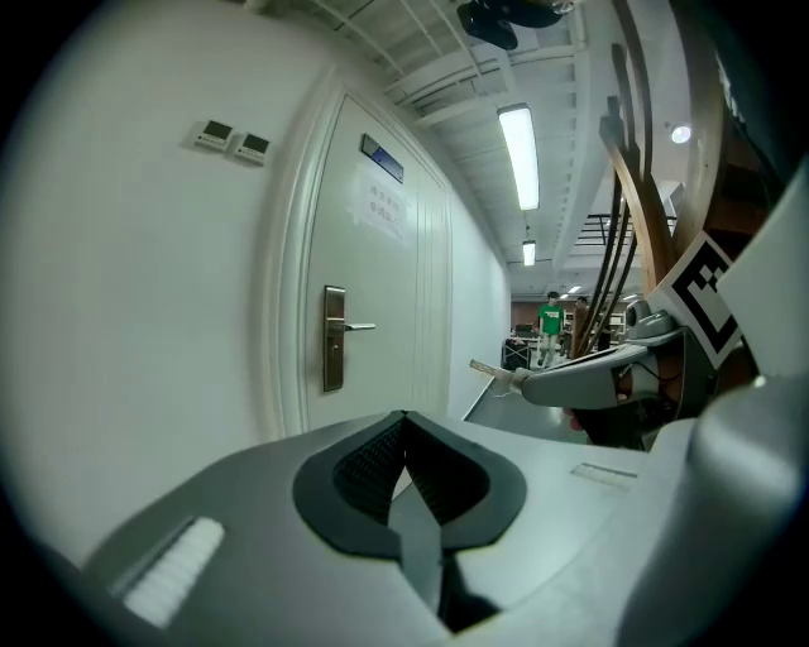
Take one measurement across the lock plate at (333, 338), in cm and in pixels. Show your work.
Real size ≈ 32.5 cm
Edge pixels: (334, 391), (335, 287)
Apparent size = √((335 - 334)² + (391 - 287)²) = 104 px
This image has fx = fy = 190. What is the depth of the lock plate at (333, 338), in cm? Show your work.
Distance = focal length · real size / apparent size = 190 · 32.5 / 104 = 59.4 cm
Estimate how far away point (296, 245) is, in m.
0.444
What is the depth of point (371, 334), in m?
0.697
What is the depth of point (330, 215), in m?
0.529
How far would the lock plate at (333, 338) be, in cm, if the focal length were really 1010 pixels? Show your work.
Distance = focal length · real size / apparent size = 1010 · 32.5 / 104 = 315.6 cm
